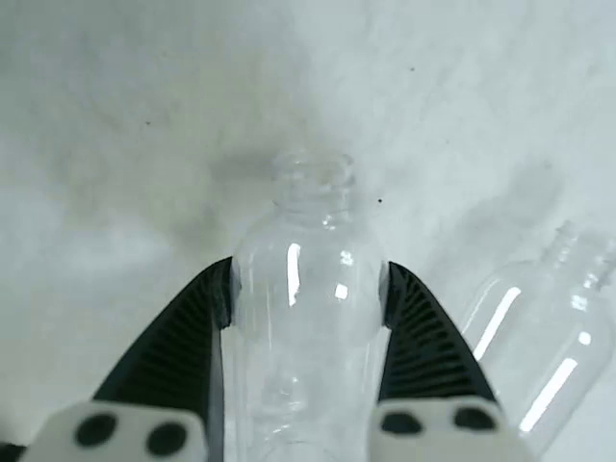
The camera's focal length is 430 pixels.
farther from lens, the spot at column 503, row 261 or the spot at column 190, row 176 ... spot at column 503, row 261
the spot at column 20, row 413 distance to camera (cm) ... 14.3
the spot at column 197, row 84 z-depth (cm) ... 11.8
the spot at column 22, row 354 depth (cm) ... 13.6
